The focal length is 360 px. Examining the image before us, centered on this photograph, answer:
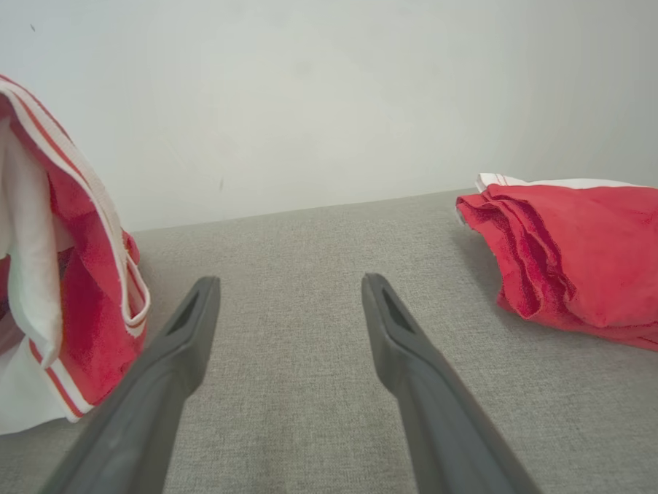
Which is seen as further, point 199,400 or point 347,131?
point 347,131

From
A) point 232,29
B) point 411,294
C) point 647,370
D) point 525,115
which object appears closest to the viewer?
point 647,370

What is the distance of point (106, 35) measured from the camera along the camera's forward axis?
0.467m

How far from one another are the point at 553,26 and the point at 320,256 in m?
0.470

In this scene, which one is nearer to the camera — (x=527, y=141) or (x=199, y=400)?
(x=199, y=400)

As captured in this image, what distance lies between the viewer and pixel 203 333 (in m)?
0.089

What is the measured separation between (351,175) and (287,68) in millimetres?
175

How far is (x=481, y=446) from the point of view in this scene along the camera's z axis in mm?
60

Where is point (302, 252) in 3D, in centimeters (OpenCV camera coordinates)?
(-2.3, 0.5, 32.0)

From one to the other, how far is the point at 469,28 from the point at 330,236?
36.7 cm

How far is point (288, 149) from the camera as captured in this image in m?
0.547

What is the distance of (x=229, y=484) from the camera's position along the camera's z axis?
0.152 m

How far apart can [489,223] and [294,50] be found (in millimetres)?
378

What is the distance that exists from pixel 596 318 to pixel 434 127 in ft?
1.375

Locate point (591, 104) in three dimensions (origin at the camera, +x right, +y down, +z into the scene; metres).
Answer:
(0.384, -0.207, 0.545)

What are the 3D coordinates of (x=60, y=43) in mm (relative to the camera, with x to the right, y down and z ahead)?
(-362, -277, 465)

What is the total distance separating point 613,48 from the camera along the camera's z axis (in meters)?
0.515

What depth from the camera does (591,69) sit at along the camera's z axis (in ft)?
1.724

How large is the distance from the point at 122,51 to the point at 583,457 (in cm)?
62.3

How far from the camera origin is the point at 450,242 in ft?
1.028

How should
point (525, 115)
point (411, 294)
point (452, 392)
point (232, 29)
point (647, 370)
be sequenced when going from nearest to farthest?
1. point (452, 392)
2. point (647, 370)
3. point (411, 294)
4. point (232, 29)
5. point (525, 115)

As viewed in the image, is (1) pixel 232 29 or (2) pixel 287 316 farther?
(1) pixel 232 29

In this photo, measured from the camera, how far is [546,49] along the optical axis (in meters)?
0.513
